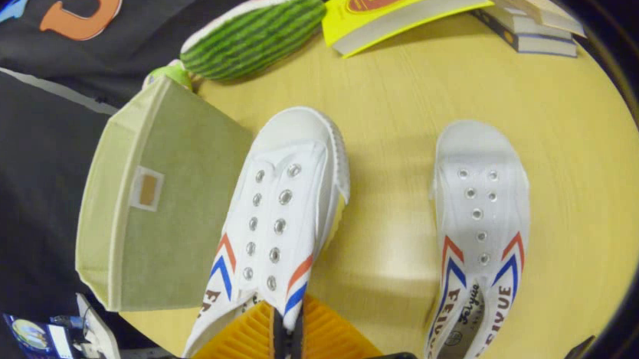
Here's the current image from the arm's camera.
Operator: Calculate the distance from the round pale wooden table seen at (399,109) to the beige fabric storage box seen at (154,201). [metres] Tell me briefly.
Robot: 0.295 meters or so.
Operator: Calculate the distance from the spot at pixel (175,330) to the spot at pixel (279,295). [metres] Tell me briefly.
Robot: 0.371 meters or so.
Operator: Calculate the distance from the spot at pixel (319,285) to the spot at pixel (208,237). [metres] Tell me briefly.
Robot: 0.142 meters or so.
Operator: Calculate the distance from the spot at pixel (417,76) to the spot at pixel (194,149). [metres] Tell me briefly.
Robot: 0.305 meters or so.
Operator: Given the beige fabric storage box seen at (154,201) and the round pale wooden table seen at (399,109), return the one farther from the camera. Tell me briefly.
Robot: The round pale wooden table sits farther back.
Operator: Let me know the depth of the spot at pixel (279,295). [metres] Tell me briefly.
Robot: Around 0.112 meters.
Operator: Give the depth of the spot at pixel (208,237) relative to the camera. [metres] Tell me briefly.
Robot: Looks like 0.259 meters.
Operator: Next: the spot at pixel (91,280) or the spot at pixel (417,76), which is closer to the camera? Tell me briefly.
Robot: Closer: the spot at pixel (91,280)
